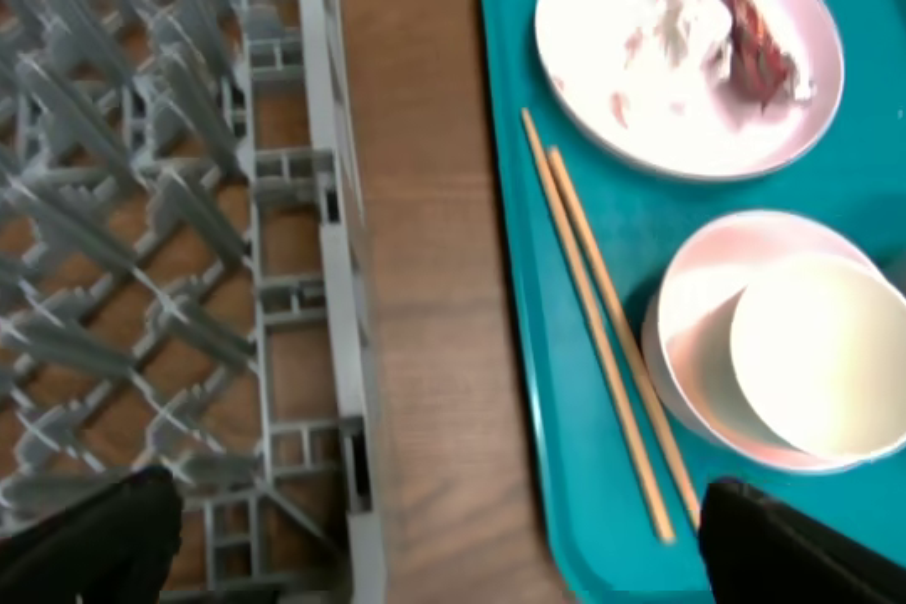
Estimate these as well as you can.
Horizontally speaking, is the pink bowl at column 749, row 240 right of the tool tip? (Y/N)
Y.
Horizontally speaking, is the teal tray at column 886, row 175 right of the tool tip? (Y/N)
Y.
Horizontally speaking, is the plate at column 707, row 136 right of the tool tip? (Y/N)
Y.
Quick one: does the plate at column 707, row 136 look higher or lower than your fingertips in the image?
The plate at column 707, row 136 is higher in the image.
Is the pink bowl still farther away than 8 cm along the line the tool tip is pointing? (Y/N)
Y.
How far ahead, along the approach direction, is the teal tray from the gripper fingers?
The teal tray: 26.2 cm.
